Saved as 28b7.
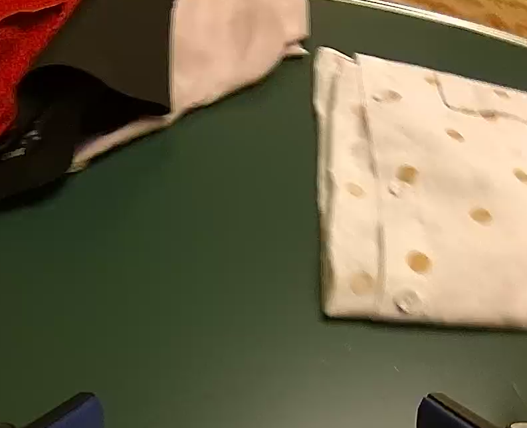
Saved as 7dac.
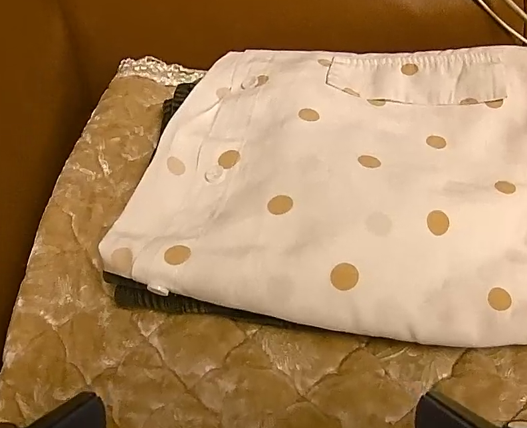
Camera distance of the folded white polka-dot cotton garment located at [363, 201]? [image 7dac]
24.5 centimetres
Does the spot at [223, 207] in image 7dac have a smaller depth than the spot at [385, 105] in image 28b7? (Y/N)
Y
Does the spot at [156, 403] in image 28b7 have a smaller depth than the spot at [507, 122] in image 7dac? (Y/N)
Y
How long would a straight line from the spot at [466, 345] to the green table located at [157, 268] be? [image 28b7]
16.9 centimetres
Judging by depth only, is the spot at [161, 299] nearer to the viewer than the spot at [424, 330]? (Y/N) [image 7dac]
N
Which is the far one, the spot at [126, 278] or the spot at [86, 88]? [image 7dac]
The spot at [86, 88]
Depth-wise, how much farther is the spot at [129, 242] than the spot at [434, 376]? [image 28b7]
4.2 centimetres
